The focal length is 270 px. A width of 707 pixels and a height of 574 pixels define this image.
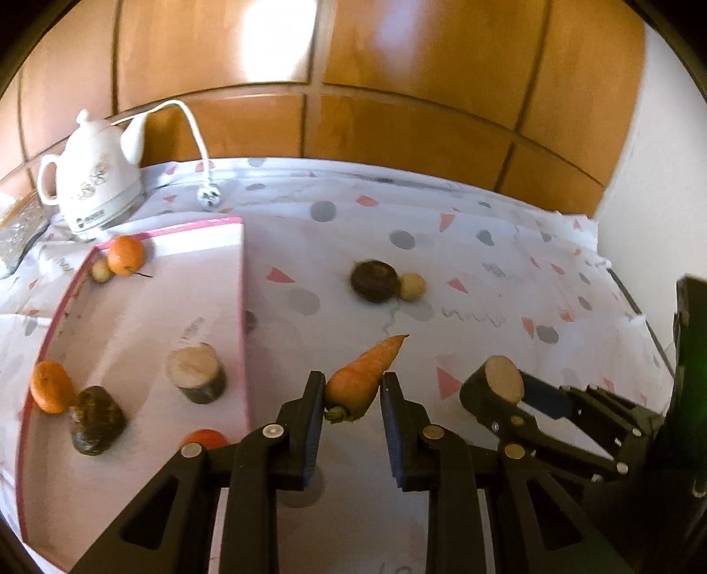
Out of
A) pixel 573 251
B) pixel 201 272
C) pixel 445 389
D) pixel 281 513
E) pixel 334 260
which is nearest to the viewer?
pixel 281 513

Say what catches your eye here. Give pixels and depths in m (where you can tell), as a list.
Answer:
- orange carrot (365, 375): 0.111 m
- small pale ball (100, 270)
- pink-edged box (133, 318): 0.172 m
- white kettle (95, 177)

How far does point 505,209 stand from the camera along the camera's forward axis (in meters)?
0.438

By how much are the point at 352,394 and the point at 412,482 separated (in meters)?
0.047

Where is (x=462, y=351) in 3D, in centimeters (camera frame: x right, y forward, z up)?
(9.3, 20.9, -3.6)

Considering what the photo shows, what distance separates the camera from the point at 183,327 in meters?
0.176

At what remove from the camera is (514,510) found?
0.138 feet

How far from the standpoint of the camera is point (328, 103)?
33.8 centimetres

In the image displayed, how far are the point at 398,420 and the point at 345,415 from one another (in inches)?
1.09

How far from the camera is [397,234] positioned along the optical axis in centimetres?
31.3

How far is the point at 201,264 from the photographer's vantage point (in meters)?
0.224

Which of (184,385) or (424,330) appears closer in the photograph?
(184,385)

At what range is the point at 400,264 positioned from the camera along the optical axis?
0.911ft

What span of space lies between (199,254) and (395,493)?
0.257 metres

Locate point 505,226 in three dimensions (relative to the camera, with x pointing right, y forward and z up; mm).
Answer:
(234, 348, 123)

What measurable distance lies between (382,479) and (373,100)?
18.74 inches

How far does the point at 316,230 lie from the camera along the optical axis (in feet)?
0.954

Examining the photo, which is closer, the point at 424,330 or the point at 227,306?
the point at 227,306
